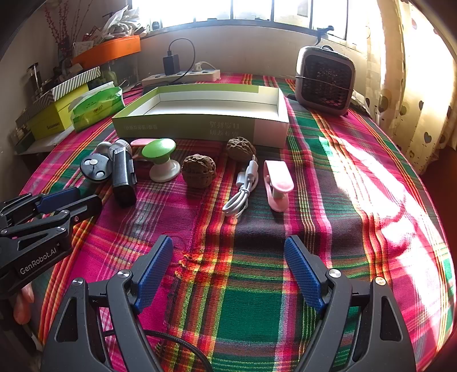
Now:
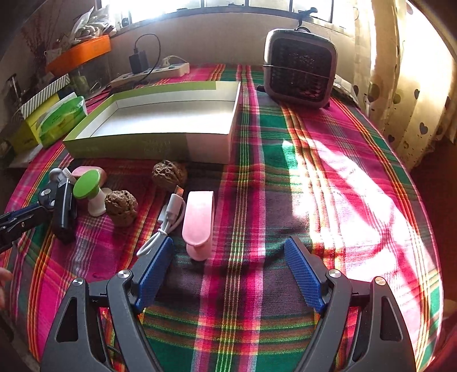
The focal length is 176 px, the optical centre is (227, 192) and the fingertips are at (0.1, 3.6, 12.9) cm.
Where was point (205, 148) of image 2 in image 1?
[268, 132]
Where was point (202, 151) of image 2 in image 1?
[264, 135]
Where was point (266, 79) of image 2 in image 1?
[297, 88]
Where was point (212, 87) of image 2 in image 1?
[254, 90]
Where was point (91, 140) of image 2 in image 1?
[147, 118]
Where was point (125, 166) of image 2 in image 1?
[187, 144]
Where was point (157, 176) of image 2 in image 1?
[234, 147]
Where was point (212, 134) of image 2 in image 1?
[277, 122]
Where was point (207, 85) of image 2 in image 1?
[250, 88]
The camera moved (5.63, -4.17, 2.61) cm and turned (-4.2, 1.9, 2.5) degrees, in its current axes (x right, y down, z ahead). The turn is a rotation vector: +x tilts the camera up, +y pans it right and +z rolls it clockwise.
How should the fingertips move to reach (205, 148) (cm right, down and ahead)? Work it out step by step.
In image 1: (268, 132)
Lens distortion: small
With the camera's turn undone = (268, 132) rotated by (4.2, -1.9, -2.5) degrees = (260, 116)
Parallax in x = 260 − 205 = 55 px
Pixels from centre = 260 − 227 = 33 px
Depth = (focal length × move right − pixels from centre × move ahead) ÷ parallax = (176 × 5.63 − 33 × 2.61) ÷ 55 = (990.88 − 86.13) ÷ 55 = 904.75 ÷ 55 = 16.4 cm
Right of the camera = (x − centre x) × depth ÷ focal length = (205 − 227) × 16.4 ÷ 176 = -2.0 cm
Down from the camera = (y − centre y) × depth ÷ focal length = (148 − 192) × 16.4 ÷ 176 = -4.1 cm
From the fingertips = (right, down, depth) − fingertips = (-2.0, -4.1, 16.4) − (0.1, 3.6, 12.9) = (-2.1, -7.7, 3.5) cm
Between the fingers? no
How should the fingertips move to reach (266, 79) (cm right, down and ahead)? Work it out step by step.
In image 1: (297, 88)
Lens distortion: too large to triangulate
Depth ≈ 24.6 cm
Right of the camera ≈ 6.6 cm
Down from the camera ≈ -18.9 cm
From the fingertips = (right, down, depth) − fingertips = (6.6, -18.9, 24.6) − (0.1, 3.6, 12.9) = (6.5, -22.5, 11.7) cm
Between the fingers? no
